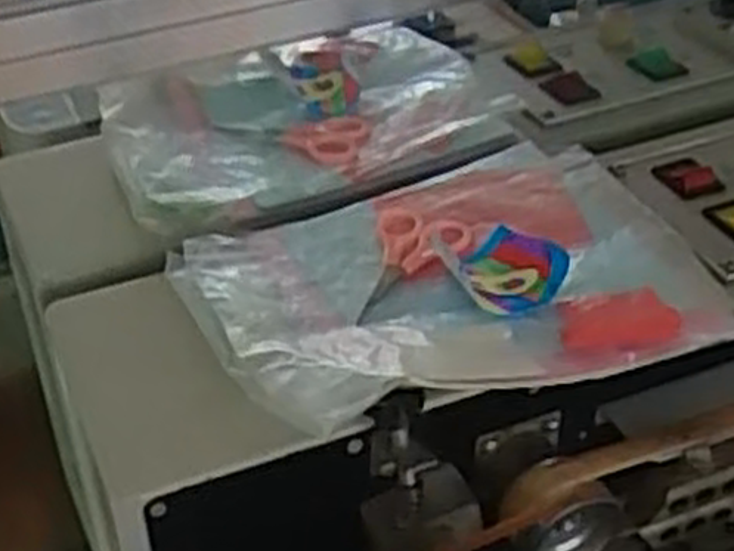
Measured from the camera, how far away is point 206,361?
55.8 cm

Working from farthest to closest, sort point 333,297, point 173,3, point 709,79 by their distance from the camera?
point 709,79 > point 333,297 > point 173,3

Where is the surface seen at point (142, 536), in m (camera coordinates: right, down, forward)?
(-0.094, 0.110, 0.482)

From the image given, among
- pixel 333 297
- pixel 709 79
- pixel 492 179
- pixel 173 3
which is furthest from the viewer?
pixel 709 79

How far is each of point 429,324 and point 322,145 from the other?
0.526 feet

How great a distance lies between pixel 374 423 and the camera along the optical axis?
0.486m

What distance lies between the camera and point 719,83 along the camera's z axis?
2.260ft

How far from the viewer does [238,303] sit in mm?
529

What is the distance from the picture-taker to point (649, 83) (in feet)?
2.283

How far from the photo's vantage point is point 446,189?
594 millimetres

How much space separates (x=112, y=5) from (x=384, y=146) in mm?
188

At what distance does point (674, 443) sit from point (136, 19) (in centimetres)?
29.3

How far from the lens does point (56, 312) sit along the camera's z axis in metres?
0.553

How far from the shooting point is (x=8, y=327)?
2.502 feet

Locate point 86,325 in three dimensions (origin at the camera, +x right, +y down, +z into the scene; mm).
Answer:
(-137, 24, 557)

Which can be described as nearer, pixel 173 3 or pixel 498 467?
pixel 173 3

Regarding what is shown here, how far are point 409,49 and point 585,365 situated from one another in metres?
0.277

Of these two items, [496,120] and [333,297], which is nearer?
[333,297]

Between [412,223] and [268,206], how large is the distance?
0.256ft

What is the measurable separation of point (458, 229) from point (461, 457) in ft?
0.366

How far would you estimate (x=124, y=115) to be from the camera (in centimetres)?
66.4

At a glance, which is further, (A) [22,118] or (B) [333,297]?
(A) [22,118]

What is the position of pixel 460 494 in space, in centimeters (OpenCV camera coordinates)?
(4.1, 9.7, 51.8)
